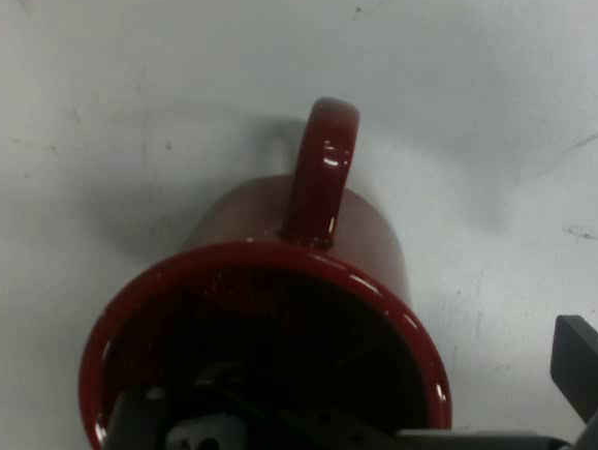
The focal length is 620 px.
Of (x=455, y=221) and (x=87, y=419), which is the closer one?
(x=87, y=419)

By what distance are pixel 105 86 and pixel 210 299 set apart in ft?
0.28

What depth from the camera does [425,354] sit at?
15.6 centimetres

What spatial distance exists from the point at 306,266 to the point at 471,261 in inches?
4.05

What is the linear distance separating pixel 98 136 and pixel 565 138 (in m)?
0.16

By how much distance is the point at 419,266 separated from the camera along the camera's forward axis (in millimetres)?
236

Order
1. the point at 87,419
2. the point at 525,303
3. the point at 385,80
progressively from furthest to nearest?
the point at 525,303, the point at 385,80, the point at 87,419

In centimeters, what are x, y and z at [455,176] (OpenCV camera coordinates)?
(5.6, -1.7, 22.3)

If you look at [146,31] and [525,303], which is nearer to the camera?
[146,31]

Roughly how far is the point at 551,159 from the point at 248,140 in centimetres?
10.6

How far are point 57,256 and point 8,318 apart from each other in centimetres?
3.7

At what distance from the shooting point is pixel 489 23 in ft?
0.67

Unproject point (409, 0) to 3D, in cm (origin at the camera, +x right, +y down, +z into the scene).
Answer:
(3.6, -7.3, 20.3)

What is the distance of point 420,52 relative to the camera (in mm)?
209

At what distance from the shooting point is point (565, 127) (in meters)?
0.21

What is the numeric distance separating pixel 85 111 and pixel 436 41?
125 millimetres

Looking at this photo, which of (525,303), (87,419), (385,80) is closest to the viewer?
(87,419)

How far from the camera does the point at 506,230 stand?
228mm

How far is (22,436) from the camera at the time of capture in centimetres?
27.9

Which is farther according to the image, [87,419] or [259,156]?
[259,156]

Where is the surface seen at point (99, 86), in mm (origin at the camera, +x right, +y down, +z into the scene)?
(-70, -49, 221)

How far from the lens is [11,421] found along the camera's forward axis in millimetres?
276

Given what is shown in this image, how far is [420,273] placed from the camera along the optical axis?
0.778 feet
